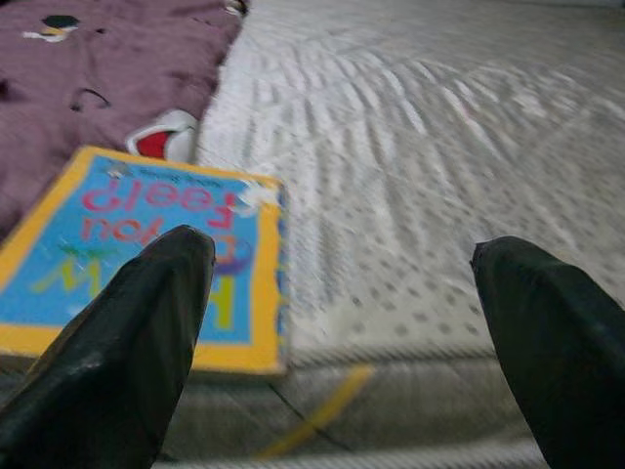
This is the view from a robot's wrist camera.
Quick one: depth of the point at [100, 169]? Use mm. approximately 304 mm
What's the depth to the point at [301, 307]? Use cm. approximately 26 cm
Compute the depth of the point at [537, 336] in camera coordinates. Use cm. approximately 7 cm
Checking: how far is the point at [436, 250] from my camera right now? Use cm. approximately 31 cm
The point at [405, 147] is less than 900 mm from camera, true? yes
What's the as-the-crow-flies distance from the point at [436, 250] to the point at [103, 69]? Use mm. approximately 450 mm
